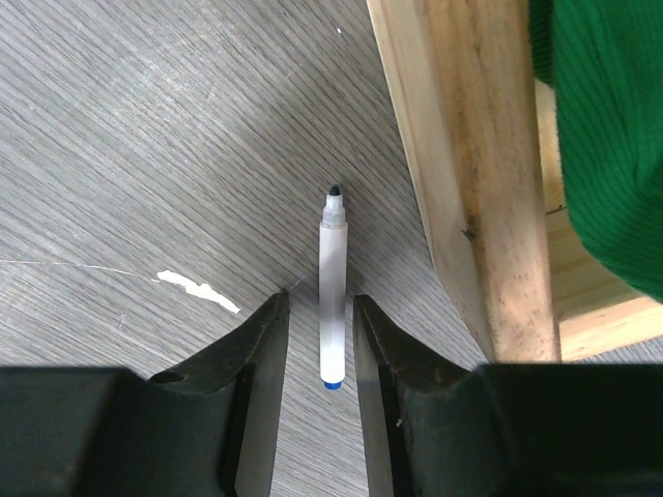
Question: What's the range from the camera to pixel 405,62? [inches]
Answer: 3.5 inches, roughly.

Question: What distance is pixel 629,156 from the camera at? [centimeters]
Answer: The depth is 7.6 centimeters.

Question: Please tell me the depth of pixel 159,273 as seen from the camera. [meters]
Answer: 0.142 meters.

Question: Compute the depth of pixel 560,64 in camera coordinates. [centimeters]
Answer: The depth is 7.1 centimeters.

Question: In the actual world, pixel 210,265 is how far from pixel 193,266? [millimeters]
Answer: Approximately 6 millimeters.

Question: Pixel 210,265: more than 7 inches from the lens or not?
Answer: No

